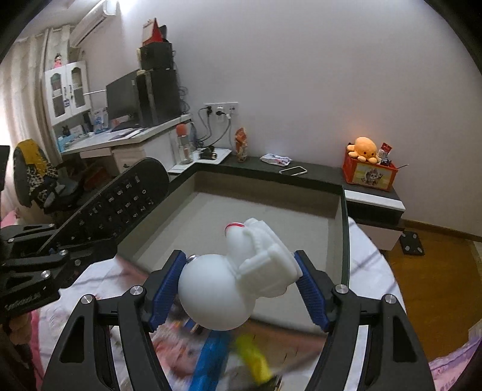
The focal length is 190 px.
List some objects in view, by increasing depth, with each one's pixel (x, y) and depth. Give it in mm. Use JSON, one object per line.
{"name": "blue plastic object", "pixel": [314, 301], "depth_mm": 69}
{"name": "blue plastic object", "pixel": [163, 300], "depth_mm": 74}
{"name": "gray storage box", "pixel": [309, 216], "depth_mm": 292}
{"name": "orange octopus plush toy", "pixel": [364, 149], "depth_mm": 811}
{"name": "red box", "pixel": [355, 171], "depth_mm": 887}
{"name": "black speaker", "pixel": [159, 98], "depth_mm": 940}
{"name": "black computer monitor", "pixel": [122, 98], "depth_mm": 1116}

